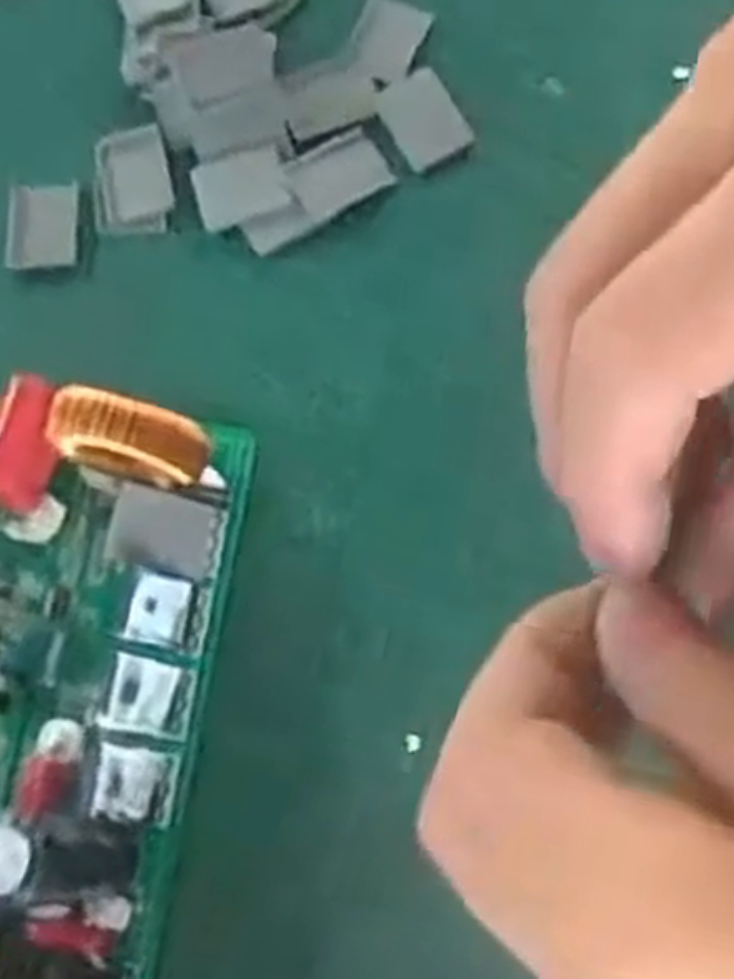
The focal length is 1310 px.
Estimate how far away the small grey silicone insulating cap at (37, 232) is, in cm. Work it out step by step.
Endpoints: (41, 185), (41, 270)
Real size: about 2.2 cm
Size in the image = 270 - 185 = 85 px
Depth = focal length * real size / size in the image = 1310 * 2.2 / 85 = 33.9 cm
